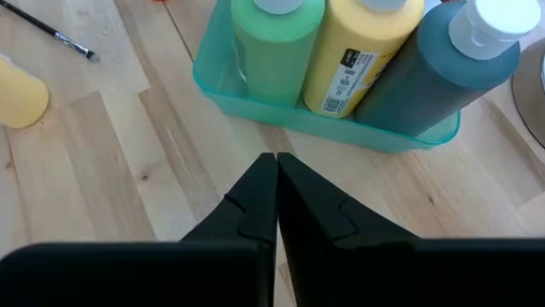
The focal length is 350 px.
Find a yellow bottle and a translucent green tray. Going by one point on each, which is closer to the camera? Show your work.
Yellow bottle: pixel (376, 1), depth ≈ 16.4 cm
Translucent green tray: pixel (216, 74), depth ≈ 29.9 cm
Compare the depths: 16.4 < 29.9
Closer to the camera: yellow bottle
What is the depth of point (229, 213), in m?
0.067
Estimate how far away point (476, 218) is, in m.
0.270
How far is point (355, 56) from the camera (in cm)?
19.2
